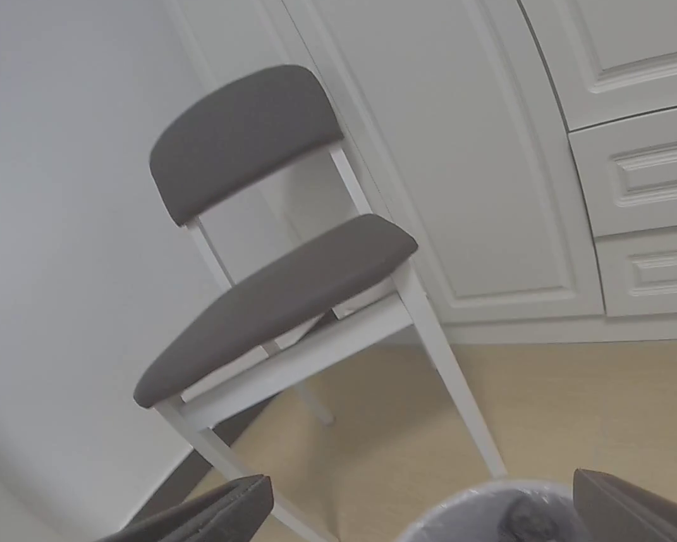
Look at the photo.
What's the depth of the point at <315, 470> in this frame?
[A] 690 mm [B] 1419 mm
A

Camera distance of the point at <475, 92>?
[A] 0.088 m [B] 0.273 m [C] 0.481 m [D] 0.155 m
C

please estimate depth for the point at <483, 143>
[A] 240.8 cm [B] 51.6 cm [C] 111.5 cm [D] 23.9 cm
B

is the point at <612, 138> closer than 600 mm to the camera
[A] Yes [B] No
A

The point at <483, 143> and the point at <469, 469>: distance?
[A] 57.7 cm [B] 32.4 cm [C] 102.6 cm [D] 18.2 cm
A

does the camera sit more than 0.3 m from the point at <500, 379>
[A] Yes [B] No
A

